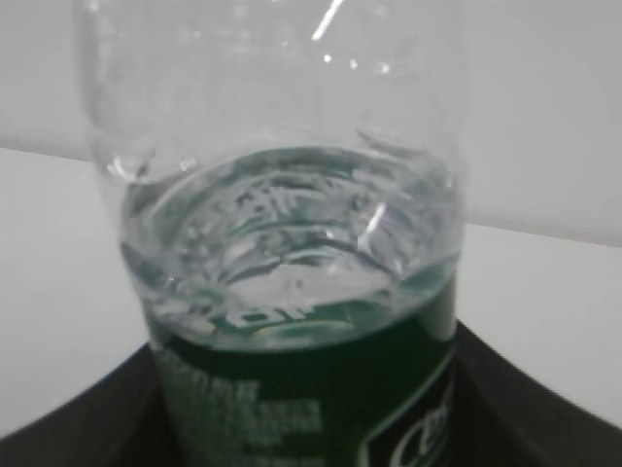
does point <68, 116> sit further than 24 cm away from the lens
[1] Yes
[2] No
[1]
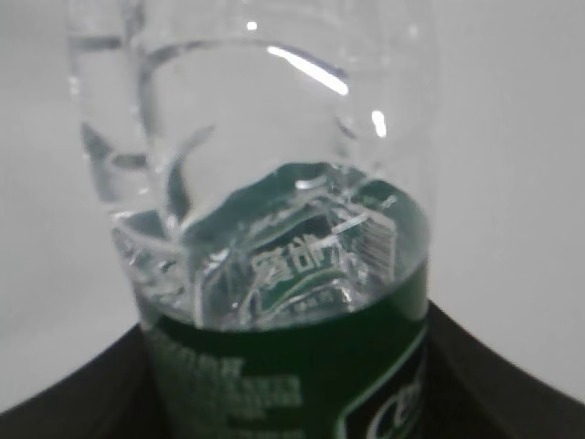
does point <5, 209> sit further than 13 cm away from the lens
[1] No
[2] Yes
[2]
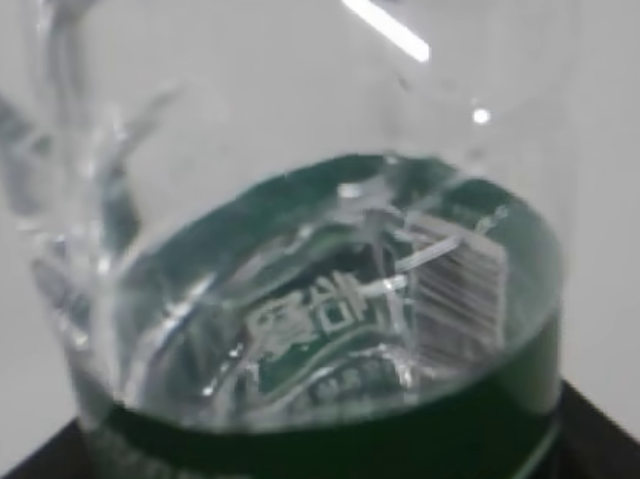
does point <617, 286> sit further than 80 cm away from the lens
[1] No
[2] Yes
[1]
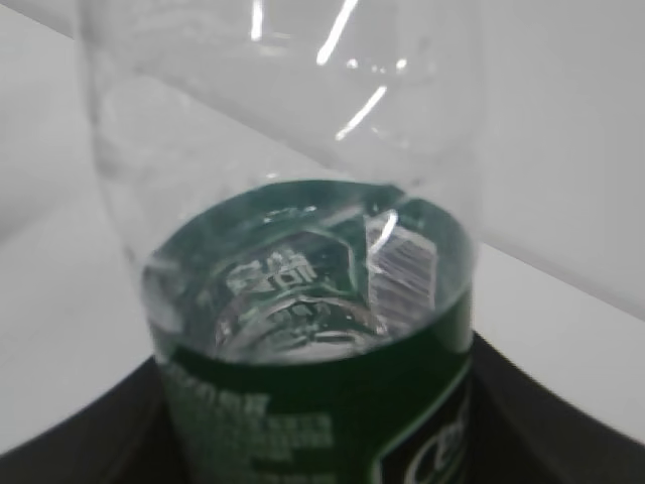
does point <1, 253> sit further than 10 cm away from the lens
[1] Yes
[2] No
[1]
